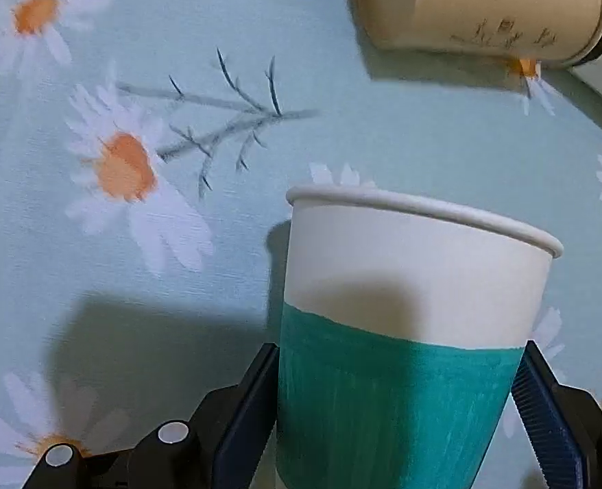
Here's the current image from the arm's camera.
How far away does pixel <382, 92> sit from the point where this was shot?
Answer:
0.155 meters.
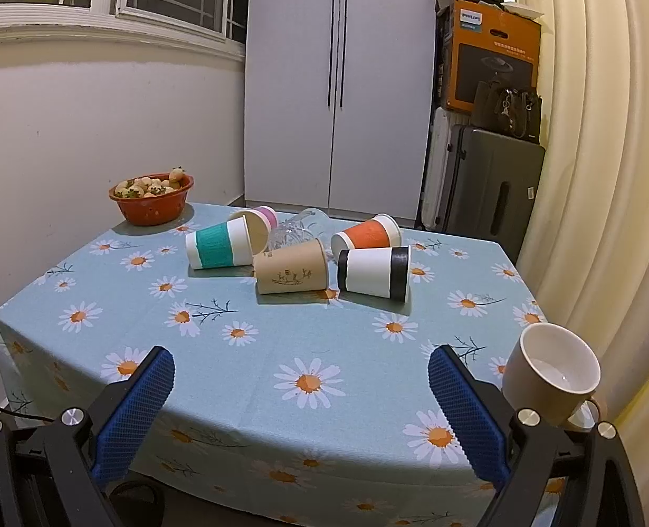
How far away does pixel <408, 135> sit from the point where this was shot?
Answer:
1.569 meters.
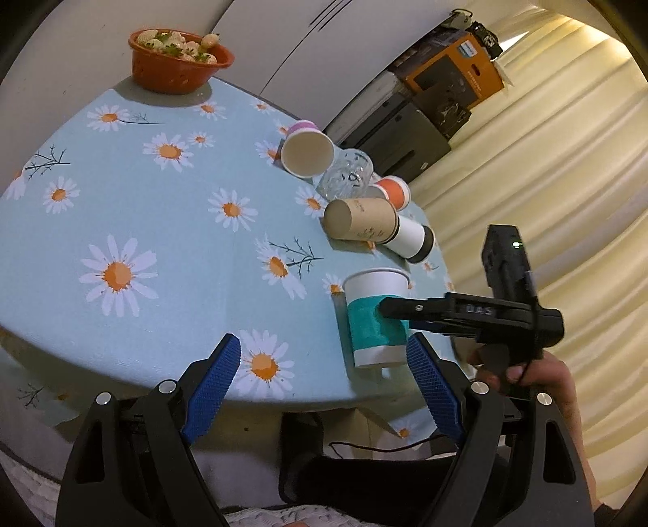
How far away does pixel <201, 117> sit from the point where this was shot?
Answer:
0.270 meters.
